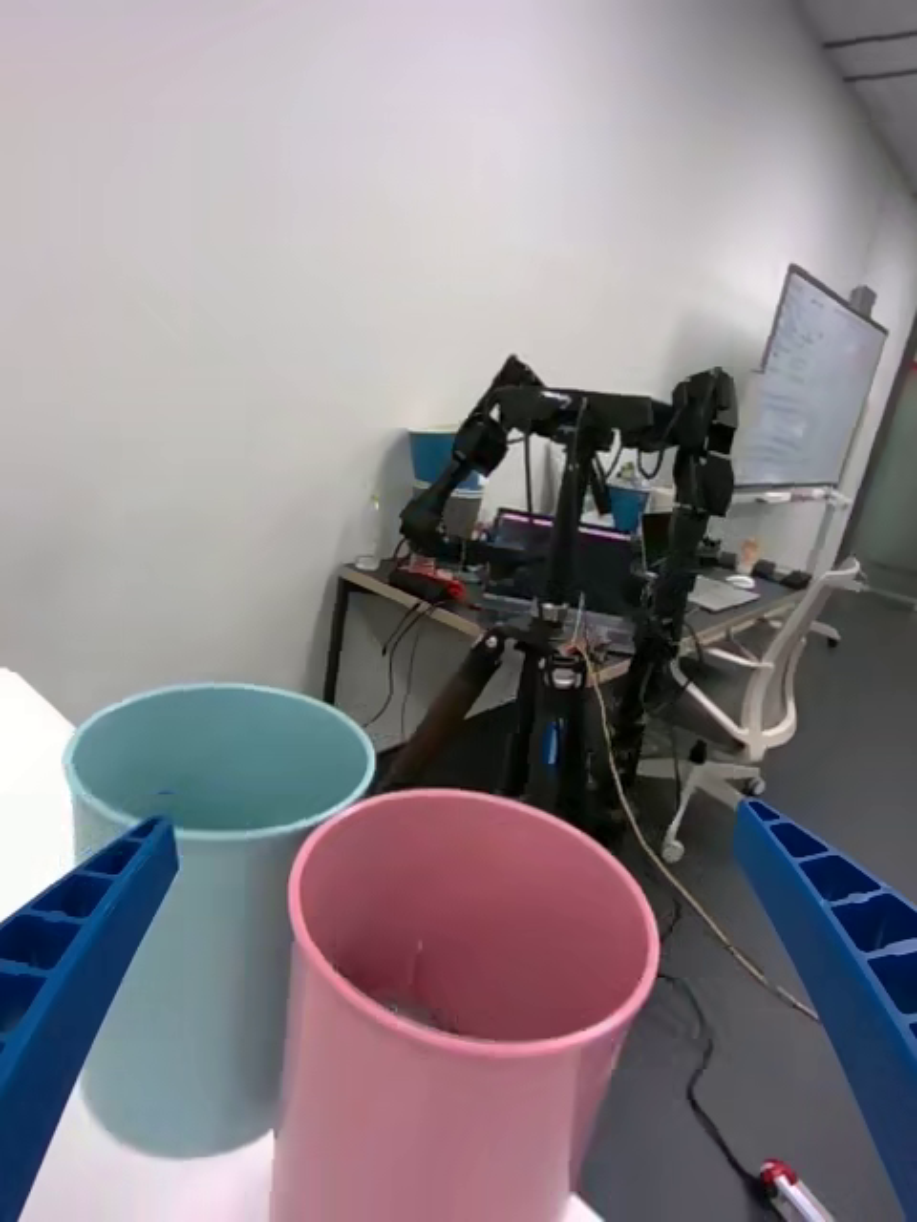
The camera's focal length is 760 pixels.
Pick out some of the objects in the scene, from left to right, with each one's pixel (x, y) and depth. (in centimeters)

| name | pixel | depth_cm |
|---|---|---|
| light blue cup | [186, 1060] | 39.2 |
| clear plastic bottle | [367, 558] | 208.8 |
| blue bucket | [430, 449] | 195.8 |
| pink cup | [472, 972] | 43.5 |
| computer monitor | [604, 556] | 187.2 |
| blue bucket | [627, 505] | 260.1 |
| laptop | [713, 594] | 234.6 |
| white office chair | [736, 711] | 223.1 |
| desk | [776, 600] | 247.0 |
| whiteboard | [801, 415] | 348.4 |

